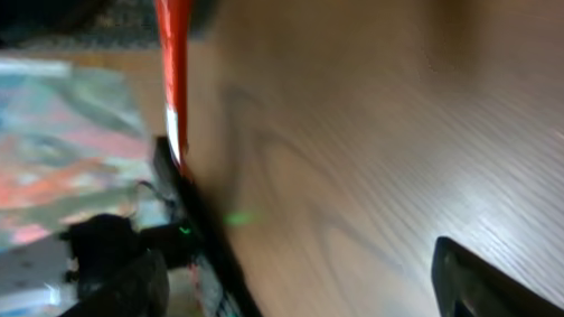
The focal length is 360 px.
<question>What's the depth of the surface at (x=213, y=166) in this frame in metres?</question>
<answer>From where the picture was taken, the surface at (x=213, y=166) is about 0.477 m away.</answer>
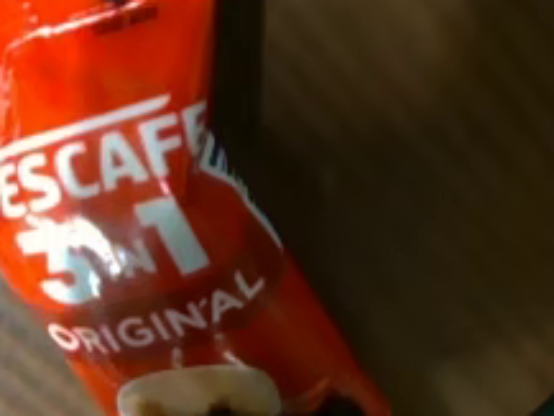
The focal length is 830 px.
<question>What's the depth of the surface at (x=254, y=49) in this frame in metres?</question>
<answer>From where the picture was taken, the surface at (x=254, y=49) is about 0.085 m away.</answer>
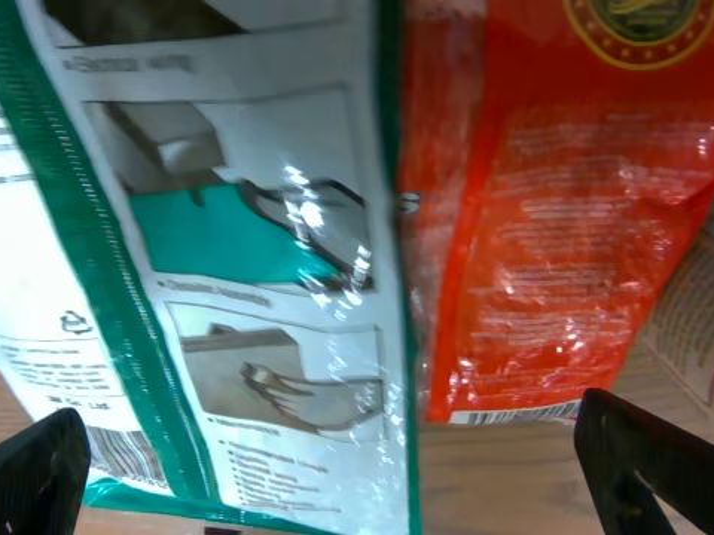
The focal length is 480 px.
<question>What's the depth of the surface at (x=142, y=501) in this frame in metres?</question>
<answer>From where the picture was taken, the surface at (x=142, y=501) is about 0.182 m away.</answer>
